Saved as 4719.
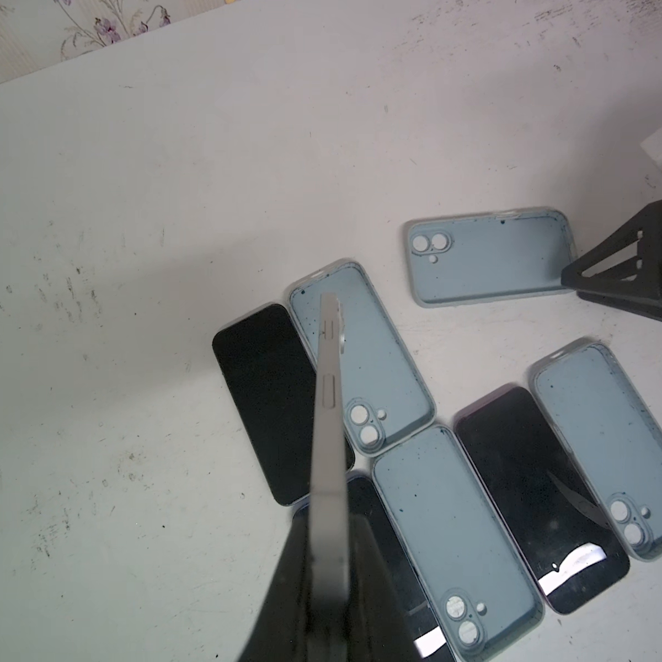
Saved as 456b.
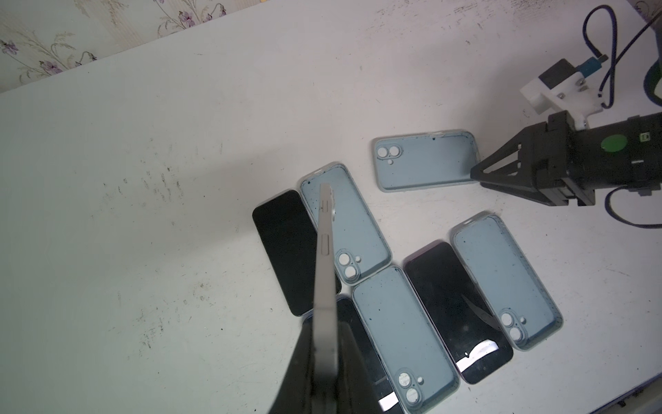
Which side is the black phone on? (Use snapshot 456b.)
Right.
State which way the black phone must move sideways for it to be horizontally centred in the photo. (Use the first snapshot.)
Left.
